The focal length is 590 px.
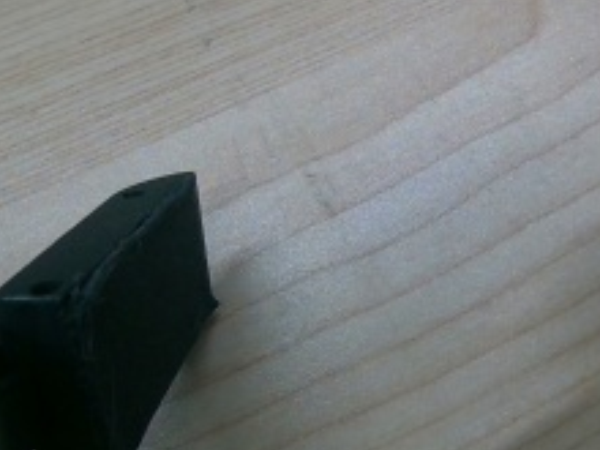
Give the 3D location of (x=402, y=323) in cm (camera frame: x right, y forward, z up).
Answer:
(1.8, 10.1, -1.7)

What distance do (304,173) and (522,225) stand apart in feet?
0.139

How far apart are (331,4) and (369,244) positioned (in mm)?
58

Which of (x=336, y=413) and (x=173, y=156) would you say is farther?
(x=173, y=156)

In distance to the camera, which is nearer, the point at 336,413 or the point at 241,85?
the point at 336,413

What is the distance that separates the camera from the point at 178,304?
0.087m

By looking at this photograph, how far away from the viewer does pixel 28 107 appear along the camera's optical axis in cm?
12.9

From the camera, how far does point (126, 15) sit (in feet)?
0.448

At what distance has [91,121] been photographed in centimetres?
12.6

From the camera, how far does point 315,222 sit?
0.363ft

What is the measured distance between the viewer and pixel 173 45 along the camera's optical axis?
13.2 centimetres

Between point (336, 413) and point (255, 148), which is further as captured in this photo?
point (255, 148)

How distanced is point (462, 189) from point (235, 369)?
5.2 centimetres

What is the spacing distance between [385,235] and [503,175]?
26 mm

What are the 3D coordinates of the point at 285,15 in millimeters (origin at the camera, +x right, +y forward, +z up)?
(-3, 132, 46)

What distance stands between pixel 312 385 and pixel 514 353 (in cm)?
3.4

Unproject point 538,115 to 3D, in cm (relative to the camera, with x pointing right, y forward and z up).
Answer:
(4.8, 11.4, 2.2)

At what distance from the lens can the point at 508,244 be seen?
10.4 centimetres

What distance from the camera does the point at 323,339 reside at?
10.2 cm

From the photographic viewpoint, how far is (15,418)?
0.219 ft
